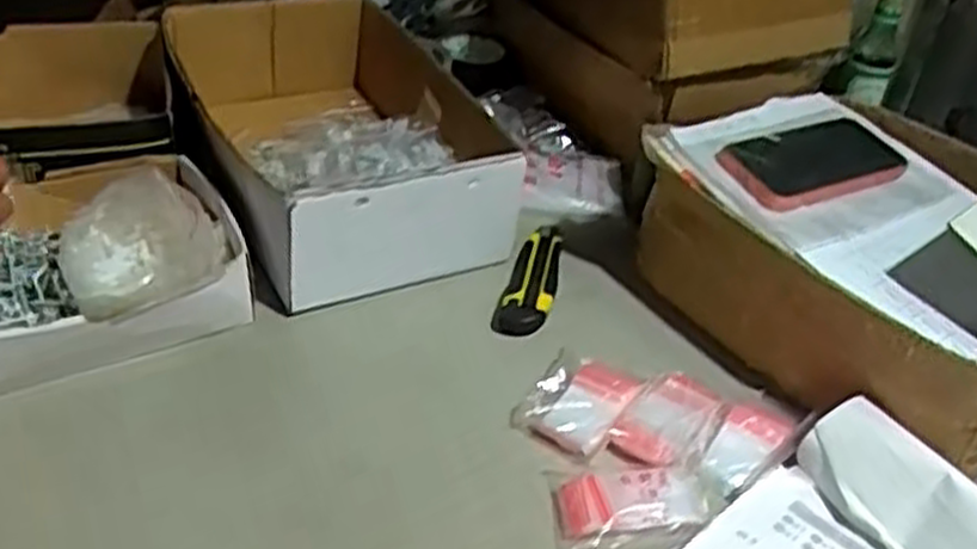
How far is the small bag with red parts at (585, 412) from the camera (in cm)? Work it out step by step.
Endpoints: (603, 363), (550, 443)
Actual size ~ 6.9 cm
Size in pixels = sqrt((603 - 550)**2 + (443 - 363)**2) = 96 px
Focal length ~ 940 px
Depth = focal length * actual size / size in pixels = 940 * 6.9 / 96 = 67.6 cm
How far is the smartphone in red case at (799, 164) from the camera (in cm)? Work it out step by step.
Endpoints: (715, 155), (906, 168)
Actual size ~ 15.1 cm
Size in pixels = sqrt((906 - 715)**2 + (168 - 155)**2) = 191 px
Depth = focal length * actual size / size in pixels = 940 * 15.1 / 191 = 74.3 cm
